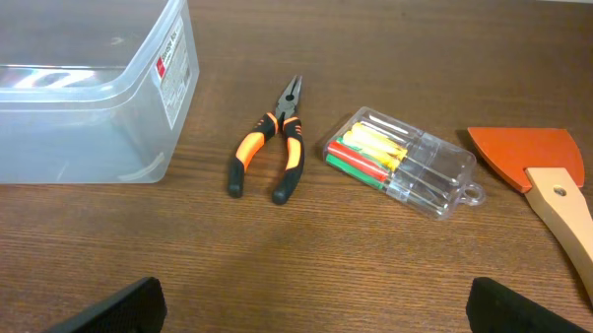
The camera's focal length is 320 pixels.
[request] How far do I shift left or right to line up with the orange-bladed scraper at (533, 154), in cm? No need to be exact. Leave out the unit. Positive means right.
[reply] +20
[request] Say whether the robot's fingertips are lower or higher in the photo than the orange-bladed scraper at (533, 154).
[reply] lower
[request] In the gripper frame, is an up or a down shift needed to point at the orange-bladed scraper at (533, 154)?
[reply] down
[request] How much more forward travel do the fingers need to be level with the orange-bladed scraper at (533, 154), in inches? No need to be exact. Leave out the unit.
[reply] 8
